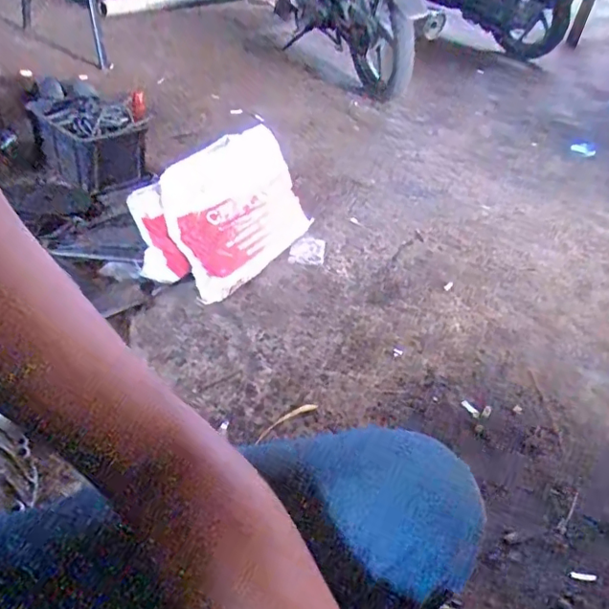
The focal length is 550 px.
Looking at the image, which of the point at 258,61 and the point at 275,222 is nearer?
the point at 275,222

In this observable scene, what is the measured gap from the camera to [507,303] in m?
1.418

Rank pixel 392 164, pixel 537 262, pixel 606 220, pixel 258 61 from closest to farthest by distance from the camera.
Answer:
pixel 537 262, pixel 606 220, pixel 392 164, pixel 258 61

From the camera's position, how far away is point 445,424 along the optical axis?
1071 mm

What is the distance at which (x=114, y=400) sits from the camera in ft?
0.990

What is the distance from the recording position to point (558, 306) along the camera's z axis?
1.401 metres

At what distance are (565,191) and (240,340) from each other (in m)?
1.509

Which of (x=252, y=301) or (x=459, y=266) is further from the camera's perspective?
(x=459, y=266)

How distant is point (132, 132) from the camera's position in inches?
62.03

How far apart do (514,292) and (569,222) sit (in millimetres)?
498

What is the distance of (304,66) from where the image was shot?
8.583 feet

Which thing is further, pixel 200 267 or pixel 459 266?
pixel 459 266

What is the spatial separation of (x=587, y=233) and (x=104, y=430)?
5.814ft

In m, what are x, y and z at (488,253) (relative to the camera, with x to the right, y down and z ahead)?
(0.529, -0.147, 1.568)

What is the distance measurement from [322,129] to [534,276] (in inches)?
48.42

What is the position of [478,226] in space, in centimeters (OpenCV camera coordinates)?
(53.9, -24.2, 169.5)

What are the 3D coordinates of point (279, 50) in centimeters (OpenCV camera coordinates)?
(-12.3, -123.0, 264.4)

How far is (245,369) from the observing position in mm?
1136

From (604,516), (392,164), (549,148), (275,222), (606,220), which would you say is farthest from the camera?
(549,148)

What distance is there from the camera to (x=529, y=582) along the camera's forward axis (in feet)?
2.759

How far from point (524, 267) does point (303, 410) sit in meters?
0.847

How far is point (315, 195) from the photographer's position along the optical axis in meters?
1.837

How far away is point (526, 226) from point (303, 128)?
110.1cm
